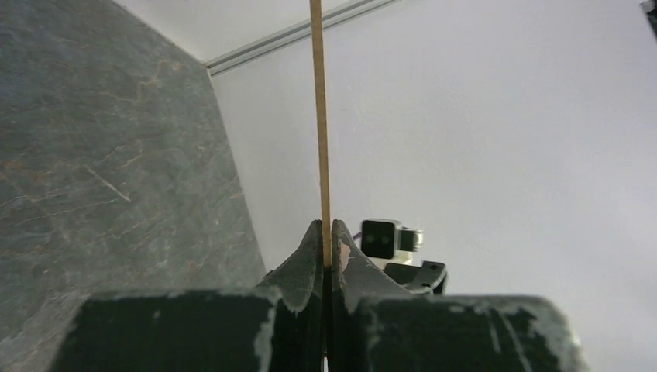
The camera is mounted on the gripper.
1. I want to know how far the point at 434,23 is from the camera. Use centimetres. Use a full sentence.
The point at 434,23 lies at roughly 74.9 cm from the camera.
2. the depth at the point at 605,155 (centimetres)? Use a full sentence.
In this image, the depth of the point at 605,155 is roughly 67.6 cm.
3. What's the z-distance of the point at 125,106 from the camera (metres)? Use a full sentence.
Looking through the camera, the point at 125,106 is about 0.476 m away.
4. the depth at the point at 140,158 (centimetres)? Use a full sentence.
From the viewpoint of this photo, the point at 140,158 is 47.6 cm away.
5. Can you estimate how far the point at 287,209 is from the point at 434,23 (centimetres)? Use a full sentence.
The actual distance between the point at 434,23 and the point at 287,209 is close to 54.0 cm.
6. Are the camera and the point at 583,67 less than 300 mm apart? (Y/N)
N
